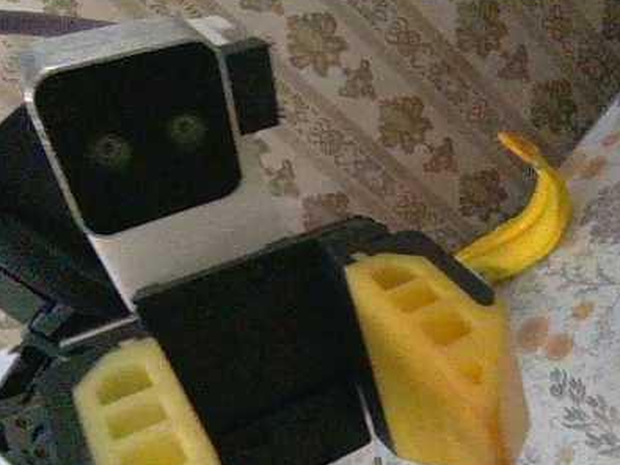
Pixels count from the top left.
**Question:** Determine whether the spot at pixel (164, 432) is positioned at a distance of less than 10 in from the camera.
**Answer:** yes

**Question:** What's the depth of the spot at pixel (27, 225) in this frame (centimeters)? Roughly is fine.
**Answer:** It's about 22 cm away.

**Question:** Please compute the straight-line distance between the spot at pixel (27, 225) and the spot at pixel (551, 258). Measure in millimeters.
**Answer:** About 508 mm.

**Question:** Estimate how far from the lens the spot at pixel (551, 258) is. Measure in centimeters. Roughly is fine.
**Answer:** I'd say 60 cm.

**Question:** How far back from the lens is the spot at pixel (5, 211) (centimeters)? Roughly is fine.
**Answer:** I'd estimate 21 cm.

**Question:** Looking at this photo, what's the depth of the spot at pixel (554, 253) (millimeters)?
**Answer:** It's about 595 mm away.

